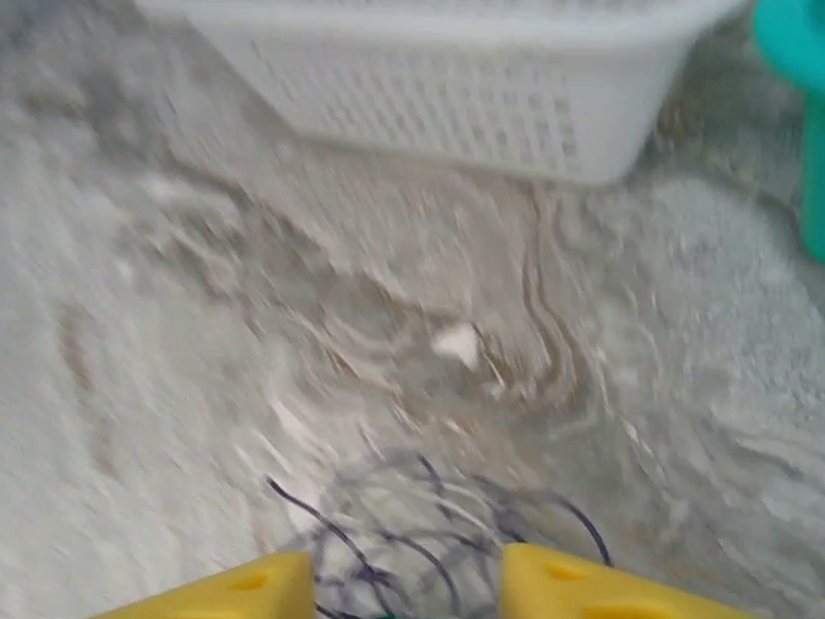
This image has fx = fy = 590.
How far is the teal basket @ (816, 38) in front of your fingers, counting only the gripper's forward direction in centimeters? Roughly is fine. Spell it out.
Nine centimetres.
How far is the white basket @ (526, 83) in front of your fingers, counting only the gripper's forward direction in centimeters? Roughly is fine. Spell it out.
Fifteen centimetres.
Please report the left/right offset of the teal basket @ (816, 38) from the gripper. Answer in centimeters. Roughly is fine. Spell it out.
Right ten centimetres.
